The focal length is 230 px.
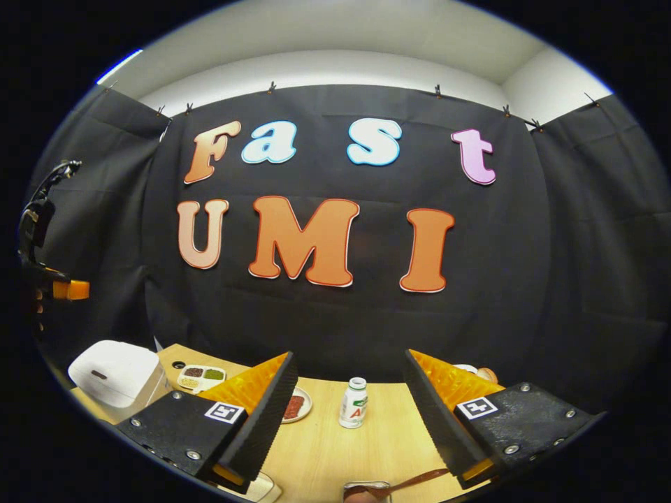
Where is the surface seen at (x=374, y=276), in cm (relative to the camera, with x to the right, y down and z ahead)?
(12.2, 9.1, 69.4)

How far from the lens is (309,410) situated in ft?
1.563

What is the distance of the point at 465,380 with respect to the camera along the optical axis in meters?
0.083

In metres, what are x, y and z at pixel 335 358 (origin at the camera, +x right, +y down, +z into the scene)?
(-0.005, 0.424, 0.707)

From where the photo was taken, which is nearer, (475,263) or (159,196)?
(475,263)

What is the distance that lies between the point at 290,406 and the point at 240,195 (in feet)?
2.584

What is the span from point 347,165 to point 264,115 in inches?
17.94

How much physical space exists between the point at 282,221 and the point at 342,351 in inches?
21.19

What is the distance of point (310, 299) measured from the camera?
71.4cm

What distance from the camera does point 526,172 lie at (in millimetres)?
633

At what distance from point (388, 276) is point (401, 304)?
0.117 metres

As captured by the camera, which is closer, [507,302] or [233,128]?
[507,302]

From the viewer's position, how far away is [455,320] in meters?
0.665

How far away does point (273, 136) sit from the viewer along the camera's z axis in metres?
0.721

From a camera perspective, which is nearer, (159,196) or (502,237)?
(502,237)

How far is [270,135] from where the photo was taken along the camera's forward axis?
73.0 cm

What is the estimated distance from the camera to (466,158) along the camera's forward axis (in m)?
0.669

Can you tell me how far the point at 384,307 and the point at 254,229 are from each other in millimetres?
525

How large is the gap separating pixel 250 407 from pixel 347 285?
635mm

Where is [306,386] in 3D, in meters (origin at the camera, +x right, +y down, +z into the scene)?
(-0.102, 0.504, 0.610)

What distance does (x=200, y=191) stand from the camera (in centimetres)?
75.1
